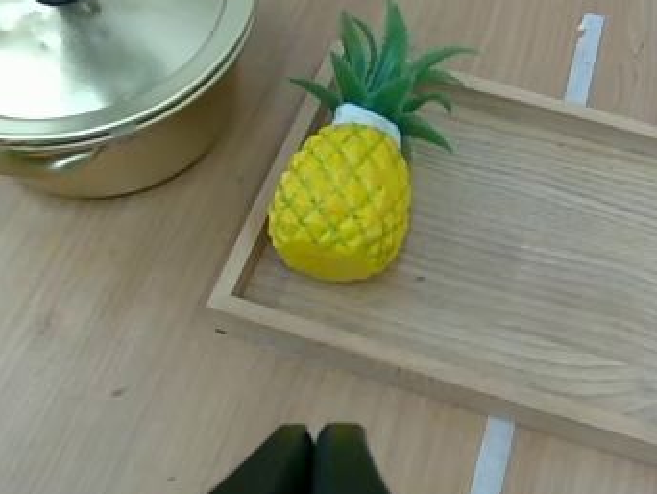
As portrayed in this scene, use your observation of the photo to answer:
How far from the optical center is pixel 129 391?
331 millimetres

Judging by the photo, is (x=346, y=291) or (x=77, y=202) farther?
(x=77, y=202)

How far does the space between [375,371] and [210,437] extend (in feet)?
0.243

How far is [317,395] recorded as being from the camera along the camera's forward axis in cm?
32.5

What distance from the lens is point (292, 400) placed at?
32.4 centimetres

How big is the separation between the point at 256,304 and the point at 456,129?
136 millimetres

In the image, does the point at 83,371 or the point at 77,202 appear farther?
the point at 77,202

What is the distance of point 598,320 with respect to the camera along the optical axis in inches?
12.84

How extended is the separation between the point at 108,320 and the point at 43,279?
0.039 m

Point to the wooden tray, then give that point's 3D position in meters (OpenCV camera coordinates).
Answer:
[648,268], at (0.150, 0.010, 0.337)

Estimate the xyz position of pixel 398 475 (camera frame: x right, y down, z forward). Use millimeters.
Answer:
(29, 94, 306)

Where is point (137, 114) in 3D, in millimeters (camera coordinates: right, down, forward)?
(-76, -54, 311)

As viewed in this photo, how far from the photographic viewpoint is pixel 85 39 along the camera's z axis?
0.328 meters

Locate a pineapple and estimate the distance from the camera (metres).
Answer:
(342, 197), 0.295 metres

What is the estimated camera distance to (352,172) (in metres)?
0.299

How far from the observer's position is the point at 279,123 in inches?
15.60

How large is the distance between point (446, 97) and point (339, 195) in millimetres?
119

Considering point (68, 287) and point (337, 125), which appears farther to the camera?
point (68, 287)

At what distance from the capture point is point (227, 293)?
32.4cm
